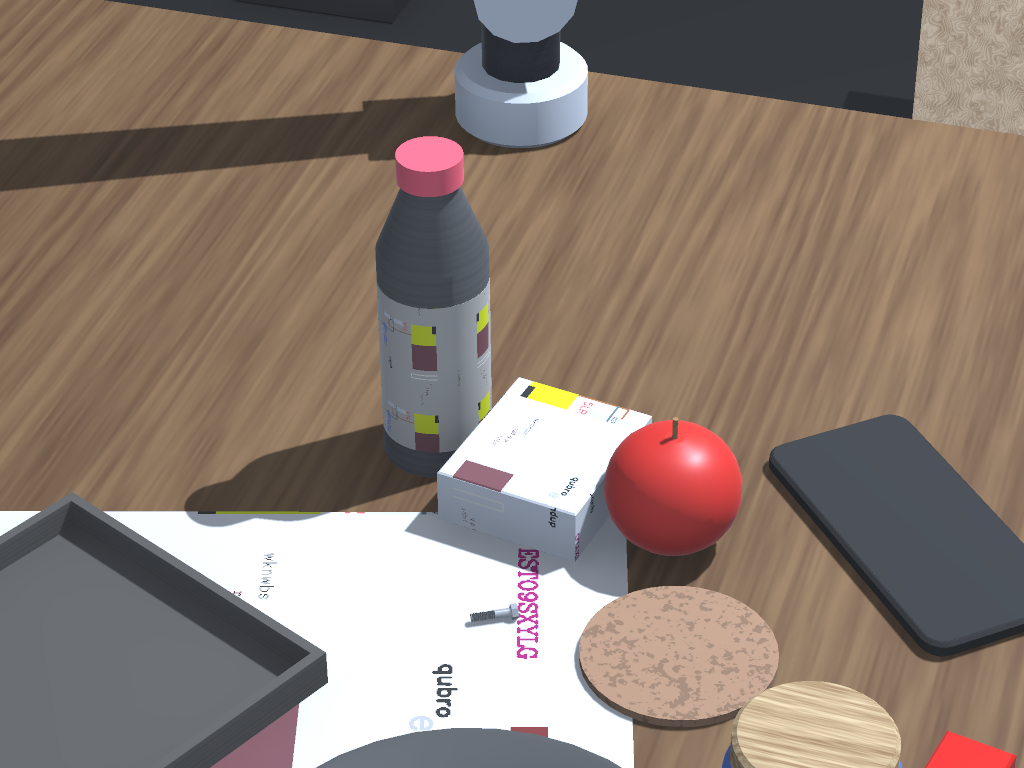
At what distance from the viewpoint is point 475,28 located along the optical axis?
3489 mm

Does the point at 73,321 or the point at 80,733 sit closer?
the point at 80,733

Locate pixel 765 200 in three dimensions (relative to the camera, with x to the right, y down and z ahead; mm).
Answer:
(137, -99, 1432)

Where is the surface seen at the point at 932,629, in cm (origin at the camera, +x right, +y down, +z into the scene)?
(18.1, 10.6, 113.9)

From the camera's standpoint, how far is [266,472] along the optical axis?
124.4 cm

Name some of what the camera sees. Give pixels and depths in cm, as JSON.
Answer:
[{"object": "coaster", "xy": [678, 655], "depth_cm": 113.2}, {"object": "box", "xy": [536, 468], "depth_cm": 119.8}]

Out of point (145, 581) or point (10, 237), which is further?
point (10, 237)

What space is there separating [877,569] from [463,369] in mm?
207

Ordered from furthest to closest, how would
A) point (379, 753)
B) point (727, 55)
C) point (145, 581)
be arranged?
1. point (727, 55)
2. point (145, 581)
3. point (379, 753)

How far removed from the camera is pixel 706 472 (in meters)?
1.159

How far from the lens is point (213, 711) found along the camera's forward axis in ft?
3.634

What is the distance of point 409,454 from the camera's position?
1235 millimetres

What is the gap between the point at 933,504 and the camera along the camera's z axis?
120.8 cm

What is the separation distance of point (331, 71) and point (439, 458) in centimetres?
39.1

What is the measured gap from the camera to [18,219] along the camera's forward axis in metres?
1.422

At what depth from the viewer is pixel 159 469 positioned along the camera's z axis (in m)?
1.246

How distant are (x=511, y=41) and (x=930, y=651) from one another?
0.464 meters

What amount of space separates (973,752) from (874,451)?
0.689 feet
